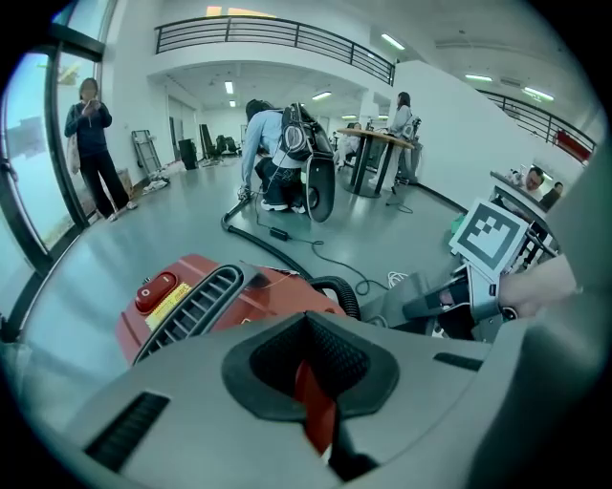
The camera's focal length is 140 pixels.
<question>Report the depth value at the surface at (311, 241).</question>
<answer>I'd estimate 0.881 m.</answer>
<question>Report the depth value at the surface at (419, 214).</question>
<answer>I'd estimate 1.542 m.</answer>
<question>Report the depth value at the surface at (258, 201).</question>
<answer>I'd estimate 1.285 m.</answer>
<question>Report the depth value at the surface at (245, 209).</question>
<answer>I'd estimate 1.153 m.</answer>
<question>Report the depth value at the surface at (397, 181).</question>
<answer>I'd estimate 2.824 m.</answer>
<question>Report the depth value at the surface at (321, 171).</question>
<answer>I'd estimate 0.908 m.</answer>
